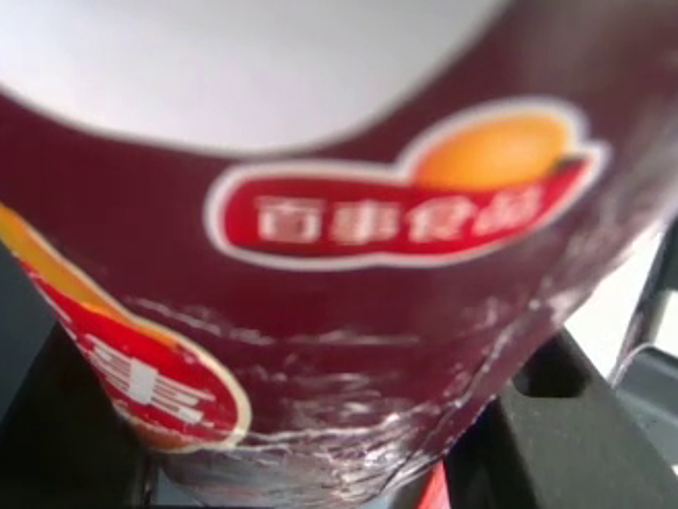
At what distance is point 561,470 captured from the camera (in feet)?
0.25

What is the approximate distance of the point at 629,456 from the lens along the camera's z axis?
80 mm

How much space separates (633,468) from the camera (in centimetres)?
7.9

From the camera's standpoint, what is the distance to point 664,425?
0.47 meters

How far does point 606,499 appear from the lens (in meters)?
0.08

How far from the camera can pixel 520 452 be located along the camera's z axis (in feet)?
0.26

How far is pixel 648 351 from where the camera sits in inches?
19.26
